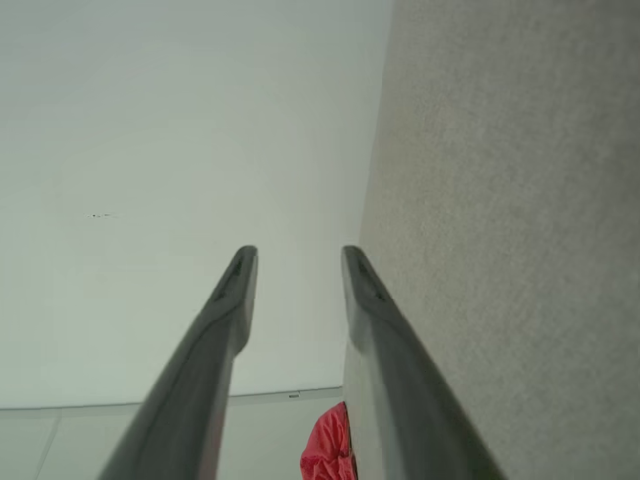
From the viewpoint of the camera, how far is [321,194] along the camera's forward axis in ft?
2.223

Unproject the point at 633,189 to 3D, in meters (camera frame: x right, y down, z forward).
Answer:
(0.105, -0.017, 0.112)

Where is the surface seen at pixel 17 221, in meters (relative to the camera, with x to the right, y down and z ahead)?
(-0.648, -0.039, 0.628)

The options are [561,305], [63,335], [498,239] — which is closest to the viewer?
[561,305]

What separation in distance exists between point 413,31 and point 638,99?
200 mm

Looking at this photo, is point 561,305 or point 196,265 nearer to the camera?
point 561,305

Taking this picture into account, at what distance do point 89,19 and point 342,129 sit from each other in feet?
1.448

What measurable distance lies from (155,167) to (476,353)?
613 millimetres

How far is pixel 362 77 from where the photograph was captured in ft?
1.817

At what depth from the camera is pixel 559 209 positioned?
0.459 feet

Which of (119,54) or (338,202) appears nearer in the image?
(119,54)

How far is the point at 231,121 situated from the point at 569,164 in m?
0.539

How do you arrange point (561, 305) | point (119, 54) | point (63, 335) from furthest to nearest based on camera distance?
point (63, 335)
point (119, 54)
point (561, 305)

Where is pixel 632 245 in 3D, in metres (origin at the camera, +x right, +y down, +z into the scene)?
(0.106, 0.002, 0.114)

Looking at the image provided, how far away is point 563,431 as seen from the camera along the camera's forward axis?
0.144 m

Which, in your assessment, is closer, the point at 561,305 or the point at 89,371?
the point at 561,305

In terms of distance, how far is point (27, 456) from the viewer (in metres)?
0.785

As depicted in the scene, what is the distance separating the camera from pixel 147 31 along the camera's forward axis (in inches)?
18.63

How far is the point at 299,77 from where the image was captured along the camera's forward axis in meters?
0.542

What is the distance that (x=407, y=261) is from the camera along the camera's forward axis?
289mm

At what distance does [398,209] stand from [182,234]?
0.544m

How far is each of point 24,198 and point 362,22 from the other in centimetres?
72.7

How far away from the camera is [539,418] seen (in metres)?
0.156
